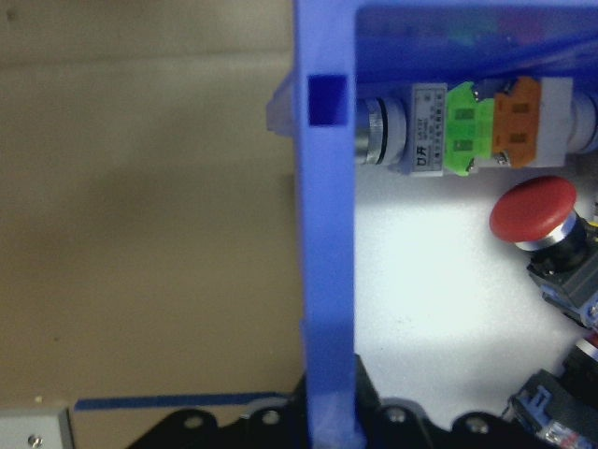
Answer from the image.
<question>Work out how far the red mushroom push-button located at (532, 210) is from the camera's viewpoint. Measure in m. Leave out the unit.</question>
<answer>0.25</answer>
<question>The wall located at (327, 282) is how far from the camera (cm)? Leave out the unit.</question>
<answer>10</answer>
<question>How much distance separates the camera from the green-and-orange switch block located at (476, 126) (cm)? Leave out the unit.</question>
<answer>22</answer>
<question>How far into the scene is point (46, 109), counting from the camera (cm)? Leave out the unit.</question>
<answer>29</answer>
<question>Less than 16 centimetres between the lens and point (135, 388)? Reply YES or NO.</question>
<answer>NO.</answer>
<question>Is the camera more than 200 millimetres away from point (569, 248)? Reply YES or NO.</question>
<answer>YES.</answer>
